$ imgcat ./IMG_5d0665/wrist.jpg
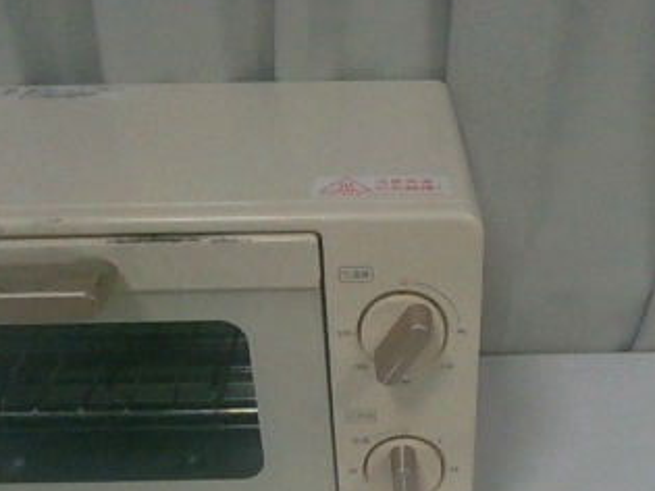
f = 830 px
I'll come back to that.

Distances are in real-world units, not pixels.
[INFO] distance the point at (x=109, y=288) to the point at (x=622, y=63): 32.5 cm
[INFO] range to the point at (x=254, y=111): 44.5 cm
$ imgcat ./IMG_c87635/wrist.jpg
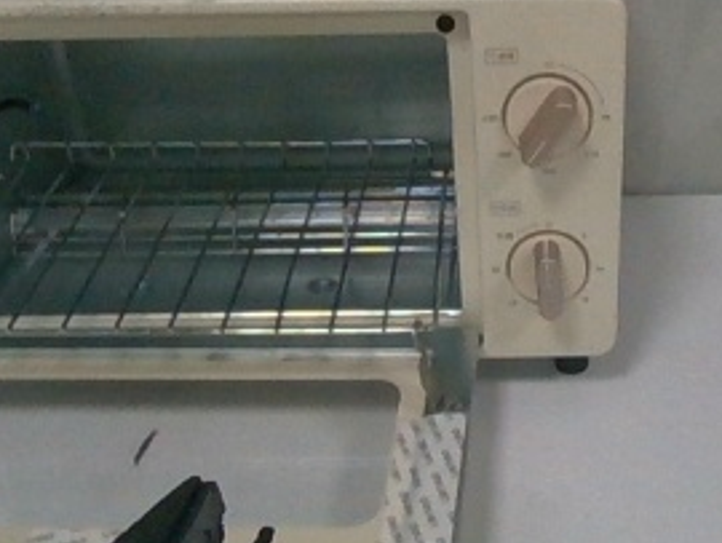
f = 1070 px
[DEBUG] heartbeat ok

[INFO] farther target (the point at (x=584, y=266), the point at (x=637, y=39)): the point at (x=637, y=39)
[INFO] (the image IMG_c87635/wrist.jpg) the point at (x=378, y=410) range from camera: 50.6 cm
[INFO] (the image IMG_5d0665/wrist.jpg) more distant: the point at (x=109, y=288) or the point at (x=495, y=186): the point at (x=495, y=186)
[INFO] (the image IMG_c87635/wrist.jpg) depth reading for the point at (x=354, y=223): 56.7 cm
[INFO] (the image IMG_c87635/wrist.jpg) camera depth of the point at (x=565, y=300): 46.5 cm
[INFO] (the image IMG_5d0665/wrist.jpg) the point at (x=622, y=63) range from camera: 48.1 cm
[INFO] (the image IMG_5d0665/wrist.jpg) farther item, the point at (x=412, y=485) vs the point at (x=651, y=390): the point at (x=651, y=390)
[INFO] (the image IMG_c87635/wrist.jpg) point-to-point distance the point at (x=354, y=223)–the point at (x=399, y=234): 2.5 cm
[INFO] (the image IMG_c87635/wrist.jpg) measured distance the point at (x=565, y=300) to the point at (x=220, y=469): 16.8 cm
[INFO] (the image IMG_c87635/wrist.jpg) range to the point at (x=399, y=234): 56.1 cm
